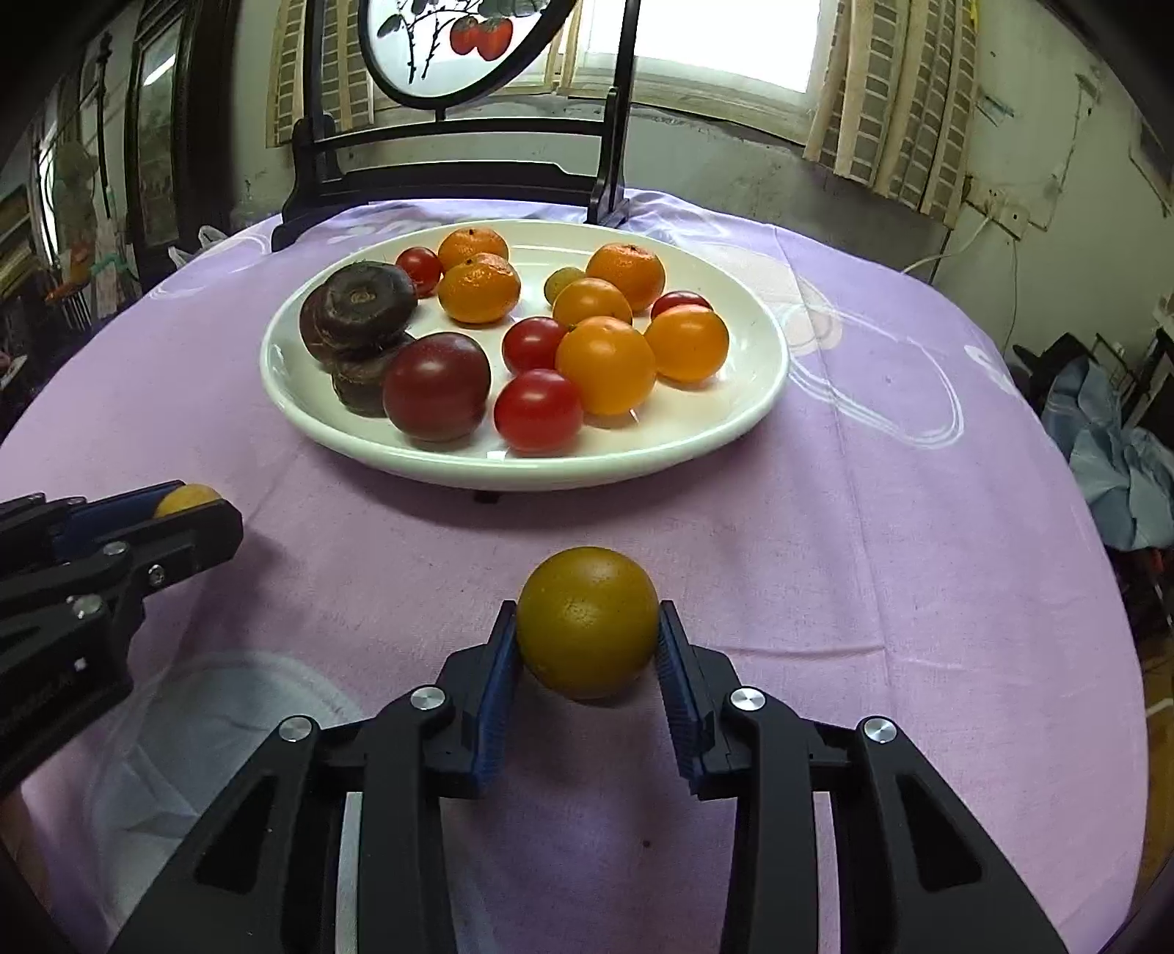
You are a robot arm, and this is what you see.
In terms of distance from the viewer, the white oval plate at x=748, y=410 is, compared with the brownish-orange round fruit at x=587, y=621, farther.
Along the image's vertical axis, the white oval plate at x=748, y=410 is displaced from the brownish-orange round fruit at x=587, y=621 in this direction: up.
